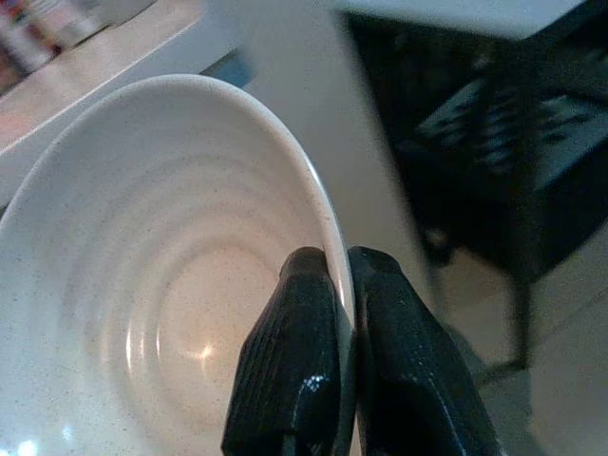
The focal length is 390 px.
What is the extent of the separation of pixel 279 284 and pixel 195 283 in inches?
3.27

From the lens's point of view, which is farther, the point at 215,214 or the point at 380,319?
the point at 215,214

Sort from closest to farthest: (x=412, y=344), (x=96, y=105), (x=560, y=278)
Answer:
(x=412, y=344) < (x=96, y=105) < (x=560, y=278)

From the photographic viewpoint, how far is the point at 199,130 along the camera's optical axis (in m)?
0.128

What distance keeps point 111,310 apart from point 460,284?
88.8 cm

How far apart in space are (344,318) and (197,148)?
89mm

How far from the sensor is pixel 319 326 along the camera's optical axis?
0.064 meters

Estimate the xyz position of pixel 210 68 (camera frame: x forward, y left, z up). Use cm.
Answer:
(30.5, 7.7, 12.7)

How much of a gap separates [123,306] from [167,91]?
9.1cm

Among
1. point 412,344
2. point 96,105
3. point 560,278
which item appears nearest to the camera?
point 412,344

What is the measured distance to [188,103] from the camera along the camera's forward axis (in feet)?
0.391

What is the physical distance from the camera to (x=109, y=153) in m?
0.145

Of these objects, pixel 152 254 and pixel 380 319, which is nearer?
pixel 380 319

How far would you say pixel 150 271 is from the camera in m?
0.158

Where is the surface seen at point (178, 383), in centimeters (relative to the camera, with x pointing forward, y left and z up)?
(14.6, 4.9, -5.9)

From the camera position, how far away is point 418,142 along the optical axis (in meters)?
0.907

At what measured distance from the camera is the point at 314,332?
0.207 ft

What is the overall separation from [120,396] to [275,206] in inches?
3.97

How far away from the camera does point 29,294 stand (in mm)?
155

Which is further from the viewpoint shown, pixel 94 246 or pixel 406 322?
pixel 94 246

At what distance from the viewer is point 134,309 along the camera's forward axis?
0.159m

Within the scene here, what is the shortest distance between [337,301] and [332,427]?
0.072 ft

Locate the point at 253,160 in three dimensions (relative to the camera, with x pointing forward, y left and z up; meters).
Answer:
(0.121, 0.017, 0.022)
